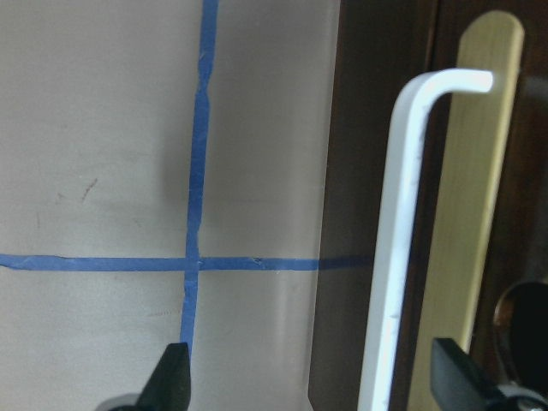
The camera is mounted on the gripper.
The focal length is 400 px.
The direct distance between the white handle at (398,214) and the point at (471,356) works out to 63 mm.
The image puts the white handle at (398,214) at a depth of 148 mm.
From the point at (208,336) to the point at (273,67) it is 210 mm.
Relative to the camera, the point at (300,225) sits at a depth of 311 mm.
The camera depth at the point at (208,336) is 312 mm.
